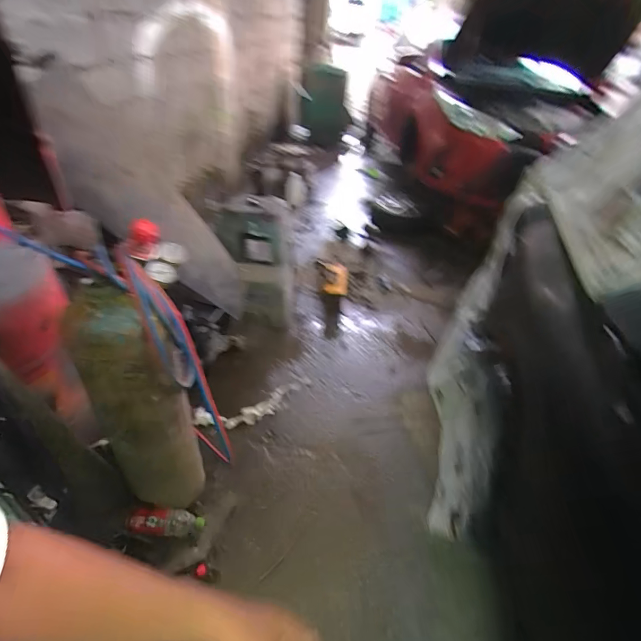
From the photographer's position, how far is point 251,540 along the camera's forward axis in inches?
53.50

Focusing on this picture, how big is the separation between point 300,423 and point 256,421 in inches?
7.75

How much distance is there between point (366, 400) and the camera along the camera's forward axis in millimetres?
1879

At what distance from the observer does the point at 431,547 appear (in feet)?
4.307

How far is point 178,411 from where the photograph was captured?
1155 mm

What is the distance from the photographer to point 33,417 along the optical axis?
1.204 meters

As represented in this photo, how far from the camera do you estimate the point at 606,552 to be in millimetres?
1083

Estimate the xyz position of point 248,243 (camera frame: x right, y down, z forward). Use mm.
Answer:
(-441, -467, 2380)

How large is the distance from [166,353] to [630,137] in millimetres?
1325

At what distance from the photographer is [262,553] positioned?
1.334 meters

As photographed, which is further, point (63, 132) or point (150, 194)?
point (150, 194)

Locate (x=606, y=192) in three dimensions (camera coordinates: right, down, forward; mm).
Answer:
(739, -329, 1009)

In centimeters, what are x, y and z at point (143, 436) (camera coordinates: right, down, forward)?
(-51.6, 34.0, 114.1)

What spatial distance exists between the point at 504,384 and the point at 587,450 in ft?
0.902

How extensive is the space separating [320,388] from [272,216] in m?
0.948

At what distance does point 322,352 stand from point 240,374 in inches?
18.01

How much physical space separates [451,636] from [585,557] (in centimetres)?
45.2

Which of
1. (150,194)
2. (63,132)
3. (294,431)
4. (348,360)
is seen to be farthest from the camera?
(348,360)

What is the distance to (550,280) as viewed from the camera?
72.26 inches

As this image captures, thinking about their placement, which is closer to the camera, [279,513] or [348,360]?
[279,513]

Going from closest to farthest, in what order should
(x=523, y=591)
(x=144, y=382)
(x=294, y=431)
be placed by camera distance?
(x=144, y=382) → (x=523, y=591) → (x=294, y=431)

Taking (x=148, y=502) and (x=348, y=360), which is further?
(x=348, y=360)

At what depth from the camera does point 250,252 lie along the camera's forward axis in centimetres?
246.2
